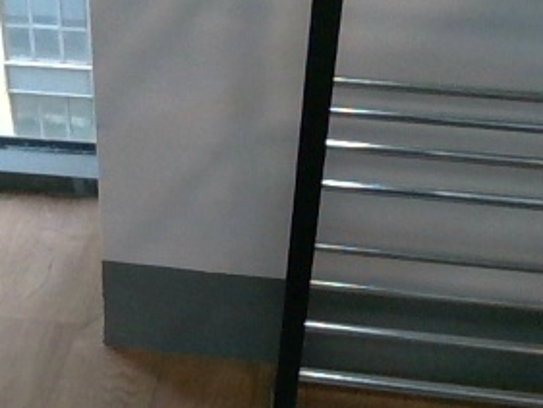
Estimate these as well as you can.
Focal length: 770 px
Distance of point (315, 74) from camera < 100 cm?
Yes

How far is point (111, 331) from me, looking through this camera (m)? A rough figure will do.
0.87 m

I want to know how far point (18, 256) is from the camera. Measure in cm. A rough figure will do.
102 cm

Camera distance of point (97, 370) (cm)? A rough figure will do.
84 cm

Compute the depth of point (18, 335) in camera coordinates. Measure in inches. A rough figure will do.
35 in

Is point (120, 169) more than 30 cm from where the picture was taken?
Yes

